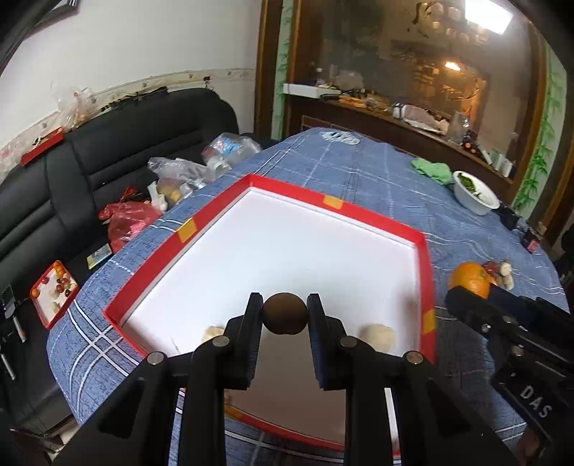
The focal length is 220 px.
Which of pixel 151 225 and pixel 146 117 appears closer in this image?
pixel 151 225

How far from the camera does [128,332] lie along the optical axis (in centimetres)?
14.7

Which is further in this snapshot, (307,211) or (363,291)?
(307,211)

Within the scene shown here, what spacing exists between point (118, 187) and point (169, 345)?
0.885 metres

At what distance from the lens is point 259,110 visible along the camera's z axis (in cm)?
122.6

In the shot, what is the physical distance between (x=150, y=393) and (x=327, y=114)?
113.1cm

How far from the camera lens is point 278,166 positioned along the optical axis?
0.402 metres

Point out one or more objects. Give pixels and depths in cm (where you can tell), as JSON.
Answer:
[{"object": "black sofa", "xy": [90, 161]}, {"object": "red-rimmed tray", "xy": [325, 201], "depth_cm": 28.9}, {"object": "round brown fruit", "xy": [285, 313], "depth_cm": 10.5}]

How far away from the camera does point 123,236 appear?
0.547m

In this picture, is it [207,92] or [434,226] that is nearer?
[434,226]

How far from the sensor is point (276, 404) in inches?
5.04

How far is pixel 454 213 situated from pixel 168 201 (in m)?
0.876

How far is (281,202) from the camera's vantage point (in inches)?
12.13

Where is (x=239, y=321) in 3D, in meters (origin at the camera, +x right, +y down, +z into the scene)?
(-0.021, 0.036, 0.094)

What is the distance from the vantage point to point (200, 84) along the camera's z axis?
1.024 m

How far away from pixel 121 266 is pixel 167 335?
9.8 cm

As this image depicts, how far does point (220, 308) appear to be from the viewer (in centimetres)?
18.2

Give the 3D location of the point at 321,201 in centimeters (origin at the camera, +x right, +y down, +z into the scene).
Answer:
(4.9, -5.5, 29.2)
